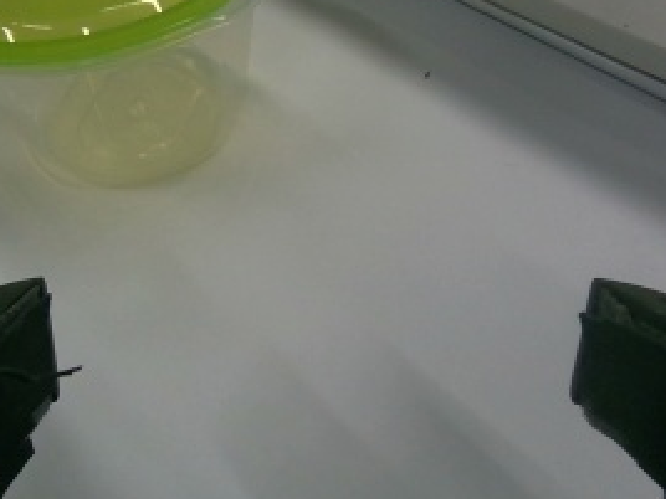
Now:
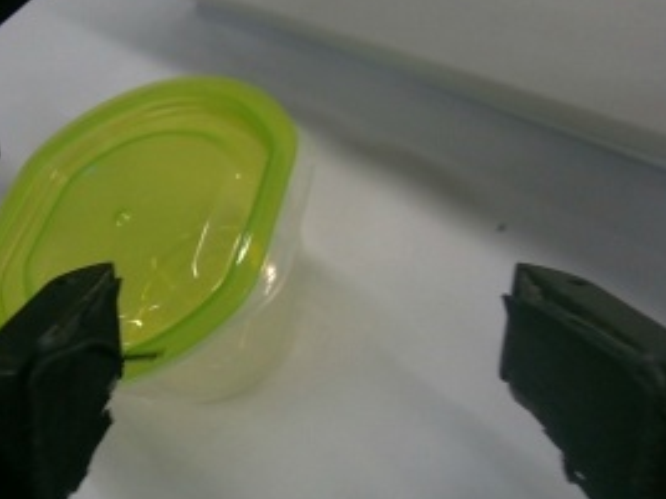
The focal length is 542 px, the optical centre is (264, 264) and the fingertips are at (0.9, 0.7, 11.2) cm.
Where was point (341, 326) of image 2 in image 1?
[274, 136]
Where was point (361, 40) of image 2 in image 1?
out of view
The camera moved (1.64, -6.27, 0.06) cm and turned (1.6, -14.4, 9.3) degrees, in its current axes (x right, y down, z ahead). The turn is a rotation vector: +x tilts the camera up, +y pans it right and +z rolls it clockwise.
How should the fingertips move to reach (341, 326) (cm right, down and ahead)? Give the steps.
Same point in image 1: (274, 136)
Lens distortion: small
With the camera's turn undone = (274, 136) rotated by (-1.6, 14.4, -9.3) degrees = (392, 137)
Shift in y = 137 - 326 = -189 px
Pixels from centre = 137 - 264 = -127 px
Depth = (focal length * move down - pixels from centre * move ahead) / shift = (542 * (-6.27) - (-127) * 0.06) / (-189) = (-3398.34 - (-7.62)) / (-189) = -3390.72 / (-189) = 17.9 cm
Right of the camera = (x - centre x) * depth / focal length = (341 - 264) * 17.9 / 542 = 2.5 cm
Down from the camera = (y - centre y) * depth / focal length = (326 - 264) * 17.9 / 542 = 2.0 cm
Offset = (right, down, depth) - fingertips = (2.5, 2.0, 17.9) - (0.9, 0.7, 11.2) = (1.6, 1.3, 6.7) cm
If I closed now, would that point be between the fingertips? no
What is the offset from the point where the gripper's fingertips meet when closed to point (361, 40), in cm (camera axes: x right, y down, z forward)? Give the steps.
Same point in image 1: out of view, so can't triangulate
Estimated depth ≈ 22.6 cm
Right of the camera = (x - centre x) * depth / focal length = (361 - 264) * 22.6 / 542 = 4.0 cm
Down from the camera = (y - centre y) * depth / focal length = (40 - 264) * 22.6 / 542 = -9.3 cm
Offset = (right, down, depth) - fingertips = (4.0, -9.3, 22.6) - (0.9, 0.7, 11.2) = (3.1, -10.0, 11.4) cm
If I closed now, would that point be between the fingertips? no
